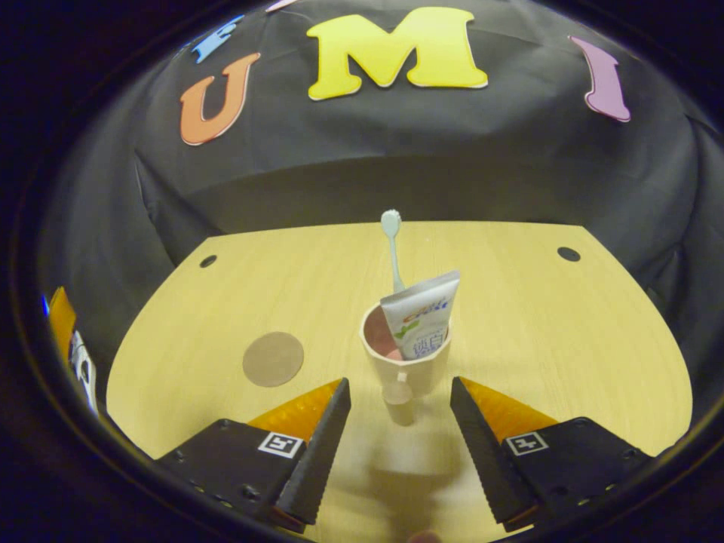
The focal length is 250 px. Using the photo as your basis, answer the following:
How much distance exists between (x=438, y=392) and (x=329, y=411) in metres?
0.162

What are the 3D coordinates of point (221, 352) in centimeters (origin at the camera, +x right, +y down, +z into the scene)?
(-21.4, 12.6, 30.6)

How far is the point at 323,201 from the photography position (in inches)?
21.83

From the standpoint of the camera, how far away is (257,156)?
500 mm

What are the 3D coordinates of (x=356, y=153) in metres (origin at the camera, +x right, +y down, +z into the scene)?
(-0.019, -0.274, 0.457)

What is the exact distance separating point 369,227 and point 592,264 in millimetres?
485

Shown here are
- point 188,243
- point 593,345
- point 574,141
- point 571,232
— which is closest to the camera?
point 593,345

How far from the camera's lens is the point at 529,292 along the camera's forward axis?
0.308 metres

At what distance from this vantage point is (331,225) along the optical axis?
1.921ft

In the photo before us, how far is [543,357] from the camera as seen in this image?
217 millimetres

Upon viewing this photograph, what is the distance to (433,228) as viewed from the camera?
503 mm

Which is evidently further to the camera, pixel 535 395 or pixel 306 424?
pixel 535 395

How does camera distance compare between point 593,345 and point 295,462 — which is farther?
point 593,345

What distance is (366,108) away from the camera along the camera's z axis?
392 mm

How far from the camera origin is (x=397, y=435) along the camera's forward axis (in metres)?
0.186

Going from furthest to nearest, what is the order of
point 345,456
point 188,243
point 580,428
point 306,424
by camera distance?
point 188,243 → point 345,456 → point 306,424 → point 580,428

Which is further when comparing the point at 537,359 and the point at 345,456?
the point at 537,359

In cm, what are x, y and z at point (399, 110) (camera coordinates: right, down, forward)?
(5.6, -35.3, 37.9)

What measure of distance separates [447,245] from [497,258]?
0.097m

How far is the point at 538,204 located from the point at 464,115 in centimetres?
27.4

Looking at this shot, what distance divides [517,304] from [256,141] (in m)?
0.651

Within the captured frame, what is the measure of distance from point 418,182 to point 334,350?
0.398 meters

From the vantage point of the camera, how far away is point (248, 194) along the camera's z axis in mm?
572
